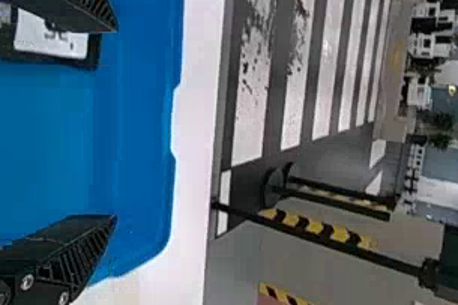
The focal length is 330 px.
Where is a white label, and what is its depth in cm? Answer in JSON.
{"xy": [38, 39], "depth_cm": 27.8}
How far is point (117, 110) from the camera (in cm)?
39.7
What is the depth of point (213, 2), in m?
0.521
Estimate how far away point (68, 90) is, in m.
0.344
